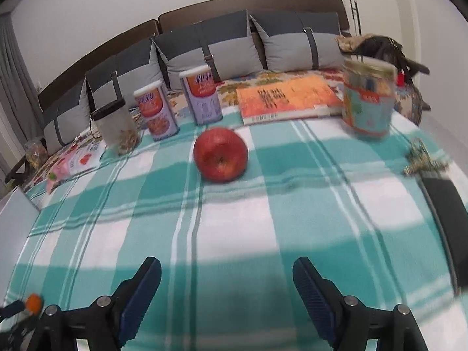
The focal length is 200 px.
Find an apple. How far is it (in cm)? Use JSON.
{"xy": [220, 153], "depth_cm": 22.2}
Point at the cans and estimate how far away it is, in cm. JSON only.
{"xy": [202, 93], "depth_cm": 34.6}
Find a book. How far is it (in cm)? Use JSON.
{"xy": [288, 98], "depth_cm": 34.6}
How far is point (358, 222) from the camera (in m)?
0.167
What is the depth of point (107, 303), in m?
0.067
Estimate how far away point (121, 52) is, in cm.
88.9
